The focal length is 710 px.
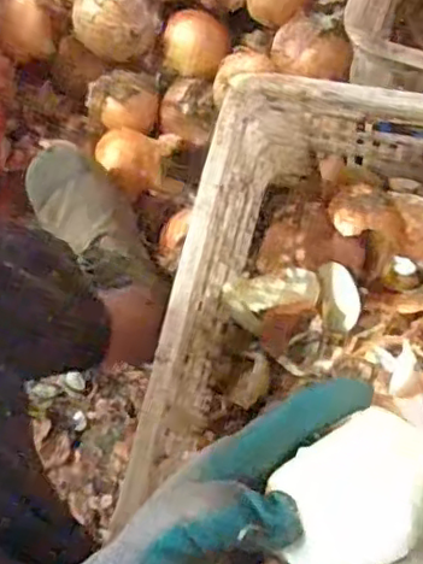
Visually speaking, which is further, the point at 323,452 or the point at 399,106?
the point at 399,106

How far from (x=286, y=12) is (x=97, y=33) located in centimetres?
22.7

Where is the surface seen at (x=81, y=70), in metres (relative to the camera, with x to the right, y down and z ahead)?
(-0.167, -0.272, 0.916)

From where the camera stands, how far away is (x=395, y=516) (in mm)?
330

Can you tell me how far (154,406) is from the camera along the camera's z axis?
579 mm

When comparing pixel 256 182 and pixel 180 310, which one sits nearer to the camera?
pixel 180 310

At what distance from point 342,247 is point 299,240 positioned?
1.90 inches

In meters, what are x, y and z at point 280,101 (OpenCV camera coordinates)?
(0.065, -0.170, 0.659)

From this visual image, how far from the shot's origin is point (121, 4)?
0.828m

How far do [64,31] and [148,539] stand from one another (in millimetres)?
745

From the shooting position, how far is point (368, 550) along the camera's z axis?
33.0 cm

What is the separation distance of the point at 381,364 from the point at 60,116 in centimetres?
56.6

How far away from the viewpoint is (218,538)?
0.332 m

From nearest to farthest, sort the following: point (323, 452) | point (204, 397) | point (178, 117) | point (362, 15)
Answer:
1. point (323, 452)
2. point (362, 15)
3. point (204, 397)
4. point (178, 117)

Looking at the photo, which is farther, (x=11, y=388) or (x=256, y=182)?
(x=11, y=388)

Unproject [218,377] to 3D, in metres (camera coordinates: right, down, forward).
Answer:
(0.008, 0.098, 0.744)

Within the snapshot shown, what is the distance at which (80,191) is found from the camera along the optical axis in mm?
779

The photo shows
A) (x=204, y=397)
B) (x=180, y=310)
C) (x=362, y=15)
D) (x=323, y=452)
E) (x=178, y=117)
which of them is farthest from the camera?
(x=178, y=117)

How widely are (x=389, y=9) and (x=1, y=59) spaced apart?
1.490 feet

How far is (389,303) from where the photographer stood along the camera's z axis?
697 mm

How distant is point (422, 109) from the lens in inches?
23.95

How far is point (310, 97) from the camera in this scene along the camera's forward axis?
0.627 m

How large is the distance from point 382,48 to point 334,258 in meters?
0.208
